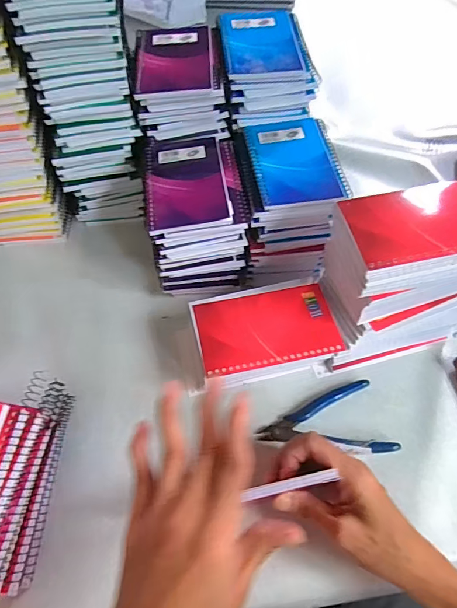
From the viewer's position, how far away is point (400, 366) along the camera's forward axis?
429 mm

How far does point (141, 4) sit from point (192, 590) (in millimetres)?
873

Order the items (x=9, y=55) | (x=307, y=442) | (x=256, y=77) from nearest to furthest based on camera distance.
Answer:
1. (x=307, y=442)
2. (x=9, y=55)
3. (x=256, y=77)

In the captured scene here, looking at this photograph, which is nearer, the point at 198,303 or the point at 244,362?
the point at 244,362

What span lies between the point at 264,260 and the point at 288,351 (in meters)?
0.131

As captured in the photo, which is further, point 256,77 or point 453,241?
point 256,77

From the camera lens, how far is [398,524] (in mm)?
301

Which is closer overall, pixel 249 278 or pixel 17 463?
pixel 17 463

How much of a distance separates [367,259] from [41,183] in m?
0.367

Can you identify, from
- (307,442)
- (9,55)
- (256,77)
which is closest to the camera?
(307,442)

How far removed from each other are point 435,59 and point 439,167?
1.140 feet

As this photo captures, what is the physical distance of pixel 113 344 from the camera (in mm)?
459

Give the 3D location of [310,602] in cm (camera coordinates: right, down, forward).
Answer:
(6.7, 24.4, 34.1)

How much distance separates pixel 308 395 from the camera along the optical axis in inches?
16.46

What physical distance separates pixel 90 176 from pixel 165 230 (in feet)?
0.561

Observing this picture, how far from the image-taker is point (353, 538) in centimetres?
29.4

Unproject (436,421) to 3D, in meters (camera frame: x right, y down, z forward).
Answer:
(0.200, 0.113, 0.401)

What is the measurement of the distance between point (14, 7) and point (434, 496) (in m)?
0.550

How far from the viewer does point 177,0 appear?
786 millimetres

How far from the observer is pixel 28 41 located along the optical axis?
370 millimetres

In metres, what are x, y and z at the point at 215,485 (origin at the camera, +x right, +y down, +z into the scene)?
(-0.008, 0.108, 0.247)

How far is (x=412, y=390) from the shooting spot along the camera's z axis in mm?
417

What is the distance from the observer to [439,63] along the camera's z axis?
784 mm
